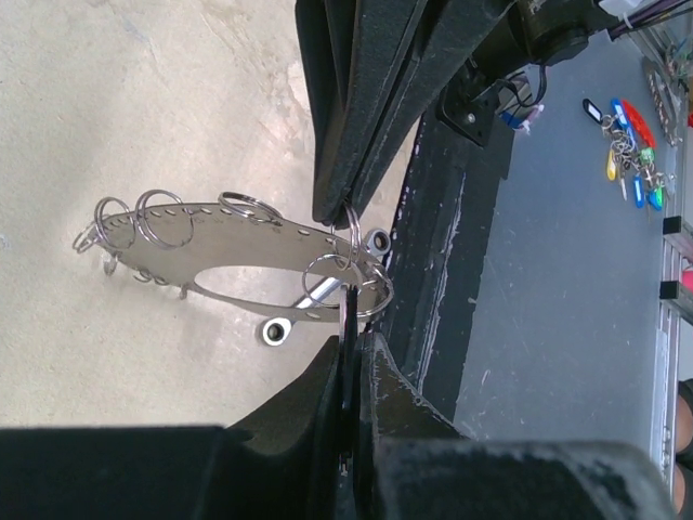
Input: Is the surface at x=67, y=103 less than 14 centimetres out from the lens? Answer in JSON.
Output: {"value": false}
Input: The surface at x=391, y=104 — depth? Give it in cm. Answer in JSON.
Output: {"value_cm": 12.4}
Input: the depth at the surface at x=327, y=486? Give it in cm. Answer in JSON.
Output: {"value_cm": 8.0}
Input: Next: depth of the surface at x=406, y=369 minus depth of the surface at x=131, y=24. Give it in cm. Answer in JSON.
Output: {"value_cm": 8.4}
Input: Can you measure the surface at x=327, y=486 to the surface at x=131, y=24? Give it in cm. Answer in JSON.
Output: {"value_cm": 32.5}
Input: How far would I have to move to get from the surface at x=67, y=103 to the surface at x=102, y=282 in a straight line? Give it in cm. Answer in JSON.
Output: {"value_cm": 10.6}
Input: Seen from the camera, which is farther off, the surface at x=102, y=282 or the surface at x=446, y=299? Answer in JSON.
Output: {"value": "surface at x=446, y=299"}
